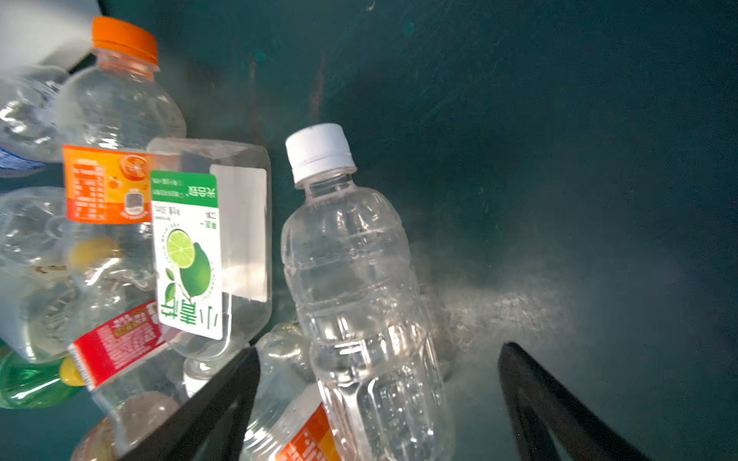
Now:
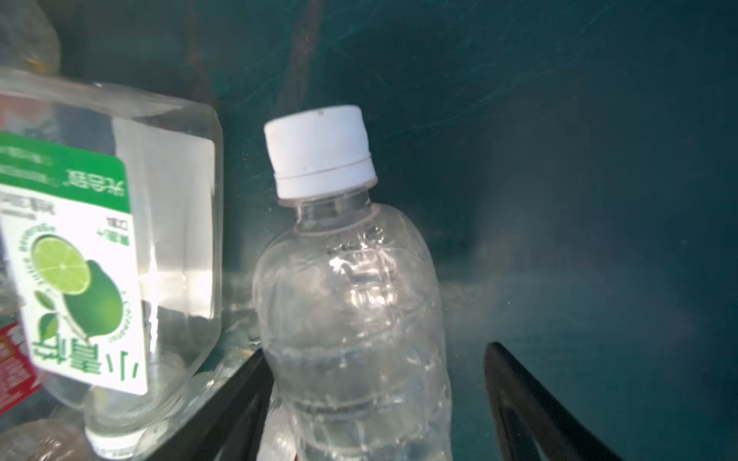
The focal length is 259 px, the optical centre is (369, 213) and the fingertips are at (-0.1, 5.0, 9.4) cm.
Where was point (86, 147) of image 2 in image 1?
[198, 171]
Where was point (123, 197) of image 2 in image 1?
[215, 198]
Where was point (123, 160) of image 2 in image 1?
[215, 175]
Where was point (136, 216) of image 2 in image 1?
[220, 209]
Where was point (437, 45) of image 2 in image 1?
[397, 81]
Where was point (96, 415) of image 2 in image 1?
[191, 363]
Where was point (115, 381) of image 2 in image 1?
[204, 329]
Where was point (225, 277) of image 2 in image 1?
[273, 270]
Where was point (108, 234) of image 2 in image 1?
[205, 223]
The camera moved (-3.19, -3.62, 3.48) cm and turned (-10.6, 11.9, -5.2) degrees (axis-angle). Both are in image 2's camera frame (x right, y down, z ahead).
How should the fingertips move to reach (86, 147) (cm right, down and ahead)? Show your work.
Match in image 1: (198, 171)
Lens distortion: small
Without the rotation = (198, 171) rotated by (10.6, -11.9, 5.2) degrees = (100, 83)
Parallax in y = 83 - 147 = -64 px
Pixels from centre = 83 - 213 = -130 px
Depth = (focal length · move down - pixels from centre · move ahead) / parallax = (259 · (-3.62) - (-130) · 3.48) / (-64) = (-937.58 - (-452.4)) / (-64) = -485.18 / (-64) = 7.6 cm
Right of the camera ≈ -8.4 cm
Down from the camera ≈ -1.8 cm
Offset = (right, down, depth) - fingertips = (-8.4, -1.8, 7.6) - (-0.1, 5.0, 9.4) = (-8.3, -6.8, -1.8) cm
Would closing now pinch that exact spot? no
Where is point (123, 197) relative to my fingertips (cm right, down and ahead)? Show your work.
Match in image 1: (215, 198)
Lens distortion: small
Without the rotation = (215, 198) rotated by (10.6, -11.9, 5.2) degrees = (127, 122)
Parallax in y = 122 - 197 = -75 px
Pixels from centre = 122 - 213 = -91 px
Depth = (focal length · move down - pixels from centre · move ahead) / parallax = (259 · (-3.62) - (-91) · 3.48) / (-75) = (-937.58 - (-316.68)) / (-75) = -620.9 / (-75) = 8.3 cm
Right of the camera = (x - centre x) · depth / focal length = (123 - 369) · 8.3 / 259 = -7.9 cm
Down from the camera = (y - centre y) · depth / focal length = (197 - 213) · 8.3 / 259 = -0.5 cm
Offset = (right, down, depth) - fingertips = (-7.9, -0.5, 8.3) - (-0.1, 5.0, 9.4) = (-7.8, -5.5, -1.1) cm
Would closing now pinch that exact spot? no
